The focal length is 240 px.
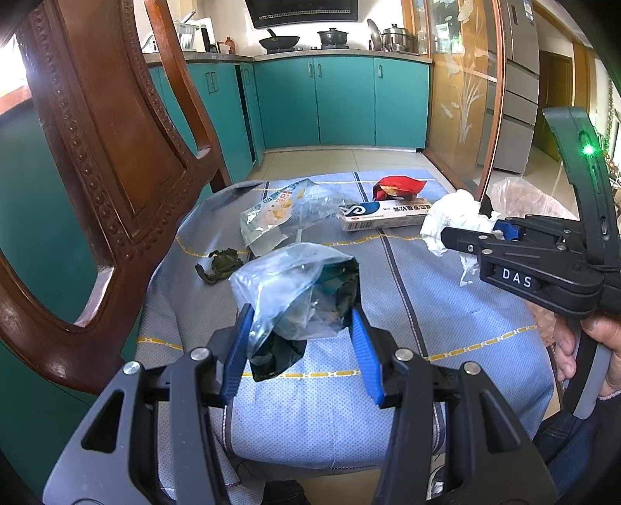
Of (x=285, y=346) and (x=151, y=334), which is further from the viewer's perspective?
(x=151, y=334)

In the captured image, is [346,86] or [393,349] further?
[346,86]

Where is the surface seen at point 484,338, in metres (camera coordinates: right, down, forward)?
(0.173, 0.083, 0.164)

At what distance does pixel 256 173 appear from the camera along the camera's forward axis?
1.502 meters

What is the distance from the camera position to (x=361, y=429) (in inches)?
5.31

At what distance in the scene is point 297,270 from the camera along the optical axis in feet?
0.343

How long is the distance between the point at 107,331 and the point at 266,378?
5.00 inches

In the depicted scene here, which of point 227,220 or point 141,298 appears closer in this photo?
point 141,298

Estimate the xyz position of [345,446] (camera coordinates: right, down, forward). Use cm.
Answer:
(3.2, 14.3, 12.6)

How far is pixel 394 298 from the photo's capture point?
0.219 meters

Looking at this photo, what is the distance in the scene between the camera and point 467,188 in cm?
109.3

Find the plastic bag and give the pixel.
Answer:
[299,295]

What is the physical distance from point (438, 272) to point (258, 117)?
1.682 metres

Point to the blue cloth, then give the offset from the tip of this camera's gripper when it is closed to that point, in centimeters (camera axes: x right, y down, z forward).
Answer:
(446, 310), offset (14.2, 2.5, 6.6)

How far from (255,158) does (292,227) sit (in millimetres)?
1360

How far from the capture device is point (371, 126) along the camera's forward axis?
1.555m

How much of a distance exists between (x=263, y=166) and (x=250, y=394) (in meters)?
1.599

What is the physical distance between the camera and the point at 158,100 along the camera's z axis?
0.216m

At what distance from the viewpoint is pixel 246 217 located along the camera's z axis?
315mm
